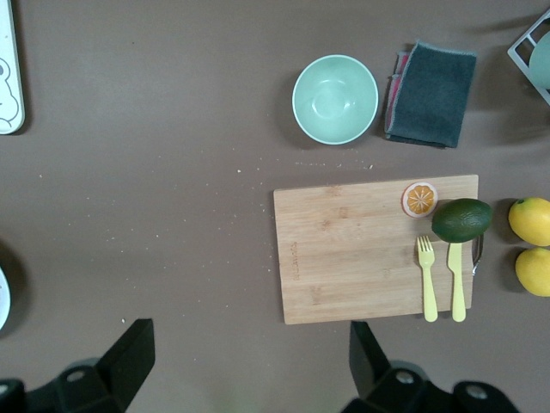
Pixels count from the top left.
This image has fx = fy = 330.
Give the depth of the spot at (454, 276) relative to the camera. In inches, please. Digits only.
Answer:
22.1
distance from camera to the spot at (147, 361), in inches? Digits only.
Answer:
5.6
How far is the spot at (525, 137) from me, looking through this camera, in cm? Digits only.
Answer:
53.0
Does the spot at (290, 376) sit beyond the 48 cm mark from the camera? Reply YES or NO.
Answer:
YES.
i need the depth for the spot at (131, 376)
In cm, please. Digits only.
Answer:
12.7
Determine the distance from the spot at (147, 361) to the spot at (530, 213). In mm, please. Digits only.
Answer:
583
